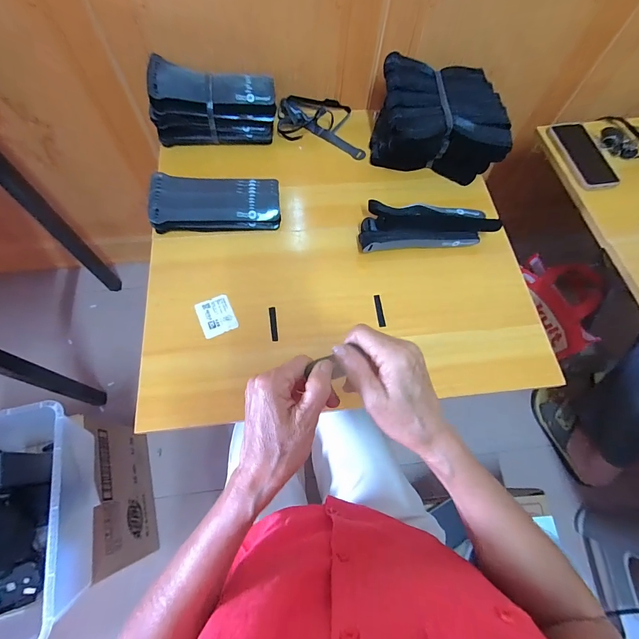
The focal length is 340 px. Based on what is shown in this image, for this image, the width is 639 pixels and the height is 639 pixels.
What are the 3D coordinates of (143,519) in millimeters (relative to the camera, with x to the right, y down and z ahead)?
(-389, 442, 755)

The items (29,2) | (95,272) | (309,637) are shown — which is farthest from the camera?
(95,272)

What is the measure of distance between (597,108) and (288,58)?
72.1cm

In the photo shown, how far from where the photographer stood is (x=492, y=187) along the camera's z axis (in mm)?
896

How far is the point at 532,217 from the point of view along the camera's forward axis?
2.769 feet

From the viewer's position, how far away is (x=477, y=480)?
0.918 feet

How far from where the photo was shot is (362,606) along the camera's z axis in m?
0.254

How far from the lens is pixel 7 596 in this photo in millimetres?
511

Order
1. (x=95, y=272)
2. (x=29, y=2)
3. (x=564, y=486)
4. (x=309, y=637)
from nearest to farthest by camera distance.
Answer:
1. (x=309, y=637)
2. (x=29, y=2)
3. (x=564, y=486)
4. (x=95, y=272)

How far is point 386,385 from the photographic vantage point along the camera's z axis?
10.50 inches

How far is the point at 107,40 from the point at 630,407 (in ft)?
3.954

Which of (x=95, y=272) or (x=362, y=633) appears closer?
(x=362, y=633)

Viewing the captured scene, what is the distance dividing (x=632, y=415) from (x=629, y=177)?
493 mm

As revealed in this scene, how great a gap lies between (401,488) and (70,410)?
2.680ft

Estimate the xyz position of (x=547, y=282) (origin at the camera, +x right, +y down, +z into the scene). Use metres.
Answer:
(0.546, -0.088, 0.820)

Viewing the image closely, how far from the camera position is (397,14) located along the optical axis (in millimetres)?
568

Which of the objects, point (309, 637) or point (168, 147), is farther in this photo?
point (168, 147)

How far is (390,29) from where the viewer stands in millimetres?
587

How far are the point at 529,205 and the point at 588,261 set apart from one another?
0.636ft

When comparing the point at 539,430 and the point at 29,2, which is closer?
the point at 29,2

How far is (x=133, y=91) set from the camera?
627 millimetres

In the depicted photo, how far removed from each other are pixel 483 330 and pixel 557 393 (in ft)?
1.997

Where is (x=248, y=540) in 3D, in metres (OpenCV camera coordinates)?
(-0.083, 0.256, 0.396)
